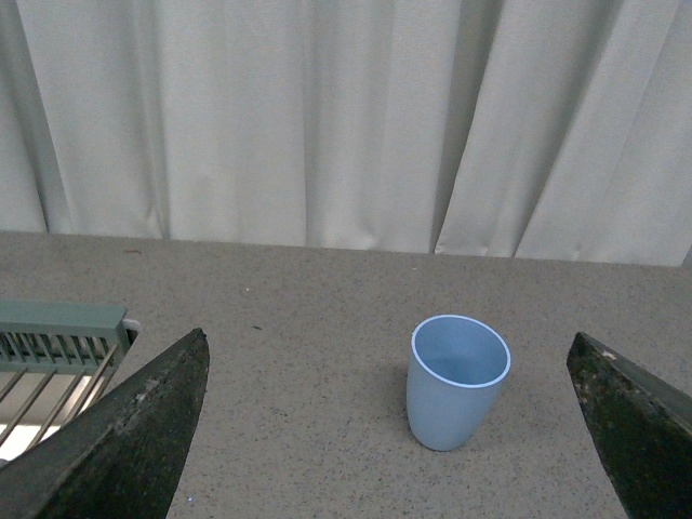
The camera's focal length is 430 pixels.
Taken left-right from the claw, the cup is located 9.8 centimeters to the right.
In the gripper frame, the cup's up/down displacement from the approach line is 20.6 centimeters down.
